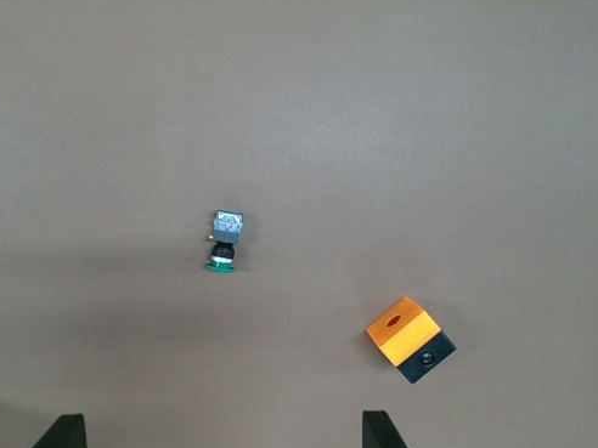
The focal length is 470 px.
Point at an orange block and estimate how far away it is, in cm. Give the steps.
Location: (405, 327)
Edge pixels: (379, 349), (424, 312)
Size in pixels = √((424 - 379)² + (349 - 312)²) = 58 px
Real size ≈ 7.0 cm
Depth = focal length · real size / size in pixels = 470 · 7.0 / 58 = 56.7 cm
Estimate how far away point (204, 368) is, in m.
0.66
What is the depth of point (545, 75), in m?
0.59
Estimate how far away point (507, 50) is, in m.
0.59
